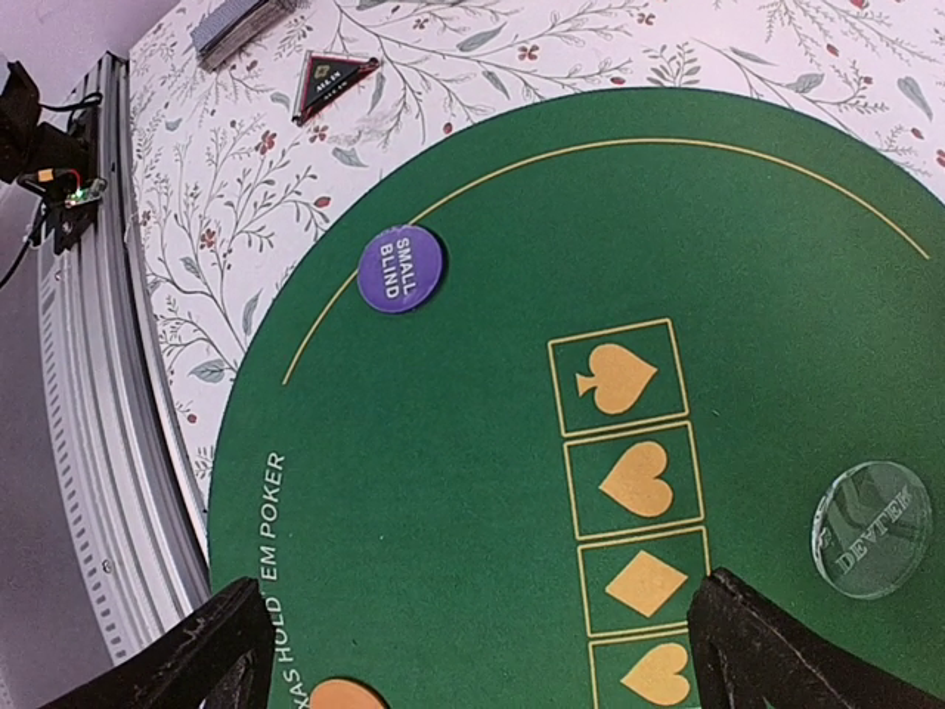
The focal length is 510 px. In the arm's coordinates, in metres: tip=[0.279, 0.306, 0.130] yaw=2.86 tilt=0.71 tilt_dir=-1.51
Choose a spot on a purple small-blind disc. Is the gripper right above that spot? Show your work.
Purple small-blind disc: pixel (402, 262)
Spot straight below the gripper: (557, 532)
Error right in the picture ≈ -0.070 m
Error up in the picture ≈ 0.130 m
Picture right, in the arm's axes = (cos(yaw), sin(yaw)) = (cos(2.86), sin(2.86)) = (-0.961, 0.278)
Picture up, in the arm's axes = (-sin(yaw), cos(yaw)) = (-0.278, -0.961)
Move = error right × picture right + error up × picture up = -0.070 × (-0.961, 0.278) + 0.130 × (-0.278, -0.961) = (0.031, -0.144) m
Goal = tip + move = (0.279, 0.306) + (0.031, -0.144) = (0.310, 0.162) m
Length of the move = √(0.031² + (-0.144)²) = 0.147 m
Lined up (within 0.02 m)? 0.147 ≥ 0.02, so no
